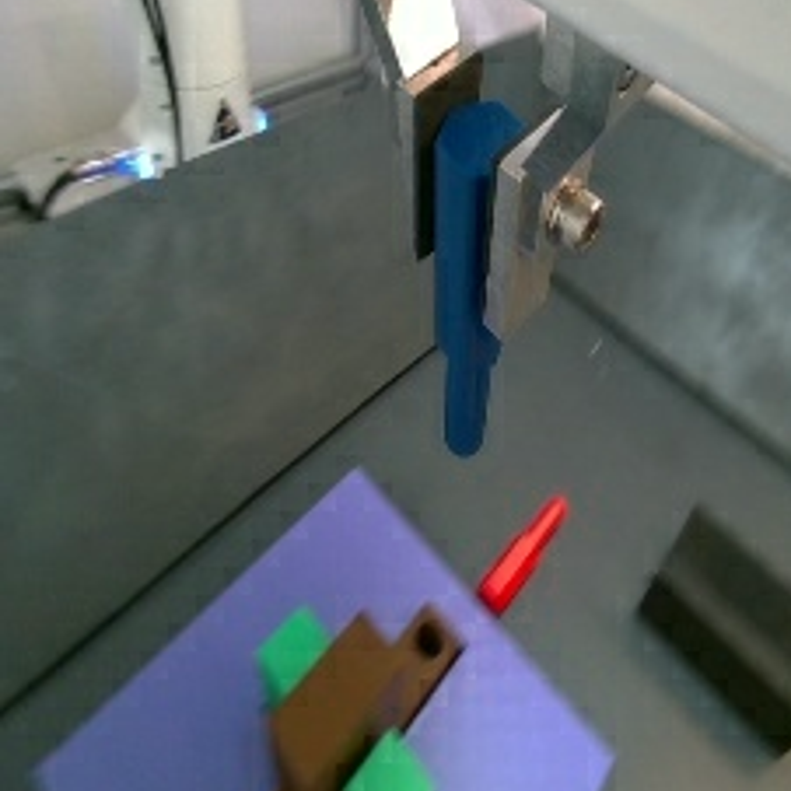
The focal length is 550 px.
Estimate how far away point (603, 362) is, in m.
0.612
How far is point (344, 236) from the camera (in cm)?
52.2
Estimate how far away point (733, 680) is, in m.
0.397
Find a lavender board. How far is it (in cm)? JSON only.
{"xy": [187, 736], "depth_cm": 30.8}
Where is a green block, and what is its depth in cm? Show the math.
Location: (390, 782)
Edge pixels: (355, 775), (428, 775)
Size in pixels = 428 - 355 = 73 px
Actual size ≈ 3.5 cm
Distance = focal length * actual size / size in pixels = 550 * 3.5 / 73 = 26.4 cm
